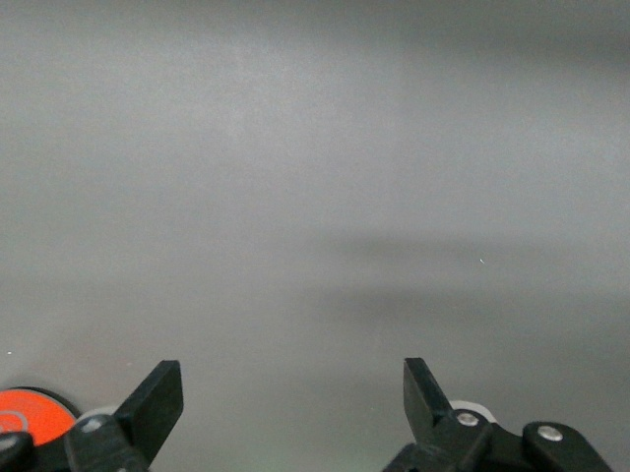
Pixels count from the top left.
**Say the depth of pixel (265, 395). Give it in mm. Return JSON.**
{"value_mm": 597}

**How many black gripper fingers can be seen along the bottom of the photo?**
There are two black gripper fingers.

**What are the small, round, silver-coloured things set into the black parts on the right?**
Screw heads

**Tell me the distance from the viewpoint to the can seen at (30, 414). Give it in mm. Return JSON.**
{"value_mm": 571}

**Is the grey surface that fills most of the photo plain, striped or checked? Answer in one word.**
Plain

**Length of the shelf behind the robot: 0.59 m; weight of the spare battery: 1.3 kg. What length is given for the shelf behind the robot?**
The shelf behind the robot is given as 0.59 m long.

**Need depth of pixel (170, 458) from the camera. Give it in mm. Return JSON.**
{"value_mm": 627}

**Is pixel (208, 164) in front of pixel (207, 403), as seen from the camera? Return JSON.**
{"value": true}

